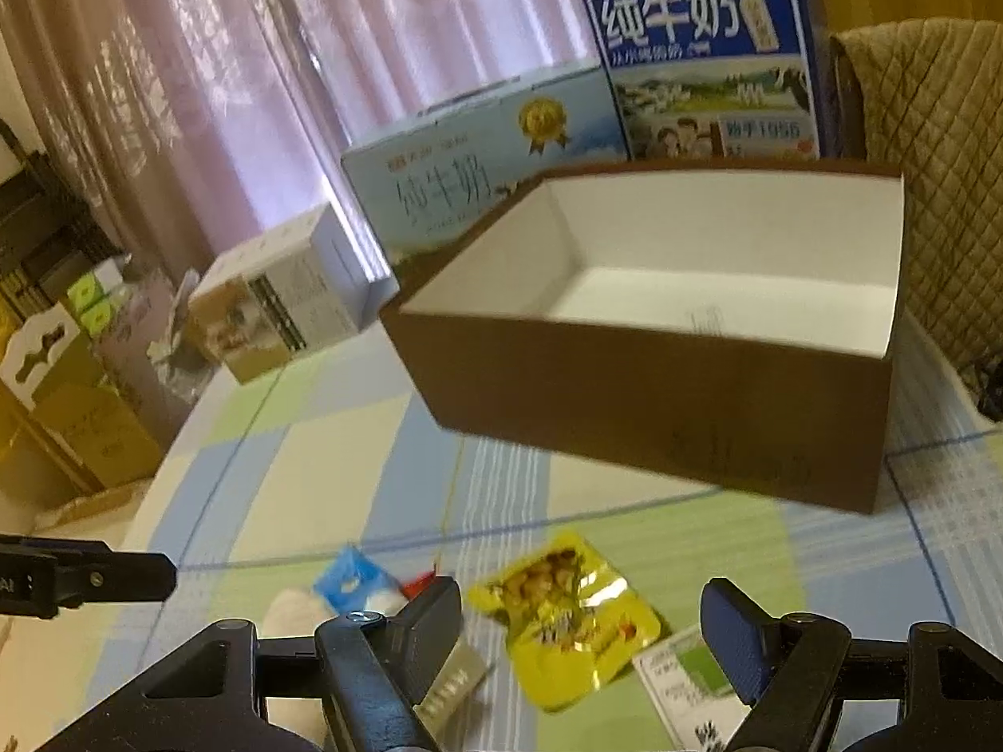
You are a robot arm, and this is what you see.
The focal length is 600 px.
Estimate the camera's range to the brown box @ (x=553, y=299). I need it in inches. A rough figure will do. 23
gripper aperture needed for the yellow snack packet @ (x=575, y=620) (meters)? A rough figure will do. 0.08
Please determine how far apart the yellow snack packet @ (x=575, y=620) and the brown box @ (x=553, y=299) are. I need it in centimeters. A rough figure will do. 36
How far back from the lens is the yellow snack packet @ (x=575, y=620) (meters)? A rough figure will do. 0.31
